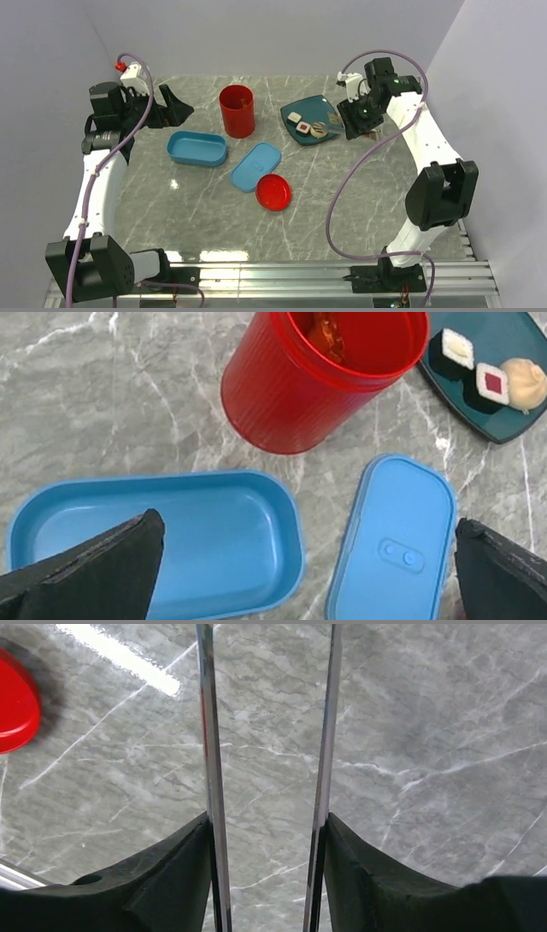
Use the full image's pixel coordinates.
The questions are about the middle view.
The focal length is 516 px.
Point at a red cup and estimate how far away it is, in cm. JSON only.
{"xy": [305, 400], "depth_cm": 34.6}
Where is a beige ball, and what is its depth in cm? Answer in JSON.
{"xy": [525, 384], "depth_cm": 53.4}
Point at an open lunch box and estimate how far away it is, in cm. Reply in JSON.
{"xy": [218, 546], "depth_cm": 39.3}
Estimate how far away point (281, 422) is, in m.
0.383
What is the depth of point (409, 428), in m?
0.509
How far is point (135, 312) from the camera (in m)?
0.425
